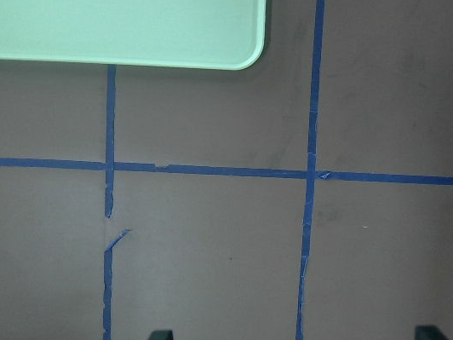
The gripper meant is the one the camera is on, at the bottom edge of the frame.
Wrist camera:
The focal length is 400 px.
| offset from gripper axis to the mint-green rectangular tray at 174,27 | 12 cm left / 22 cm up. |
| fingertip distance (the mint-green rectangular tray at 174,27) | 41 cm. |
